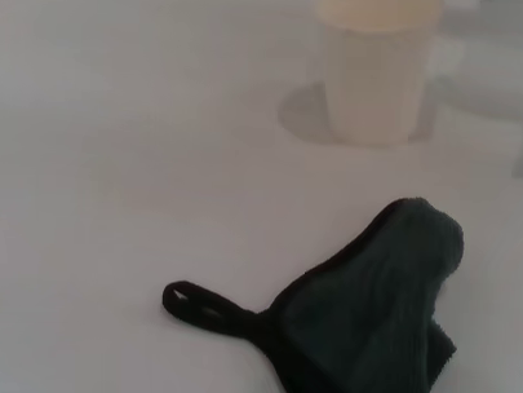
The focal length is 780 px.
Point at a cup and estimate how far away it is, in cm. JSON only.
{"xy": [381, 54], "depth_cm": 41.3}
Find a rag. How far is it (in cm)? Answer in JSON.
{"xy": [369, 322], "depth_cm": 32.4}
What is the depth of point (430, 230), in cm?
35.7
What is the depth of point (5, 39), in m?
0.56
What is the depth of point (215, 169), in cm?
43.4
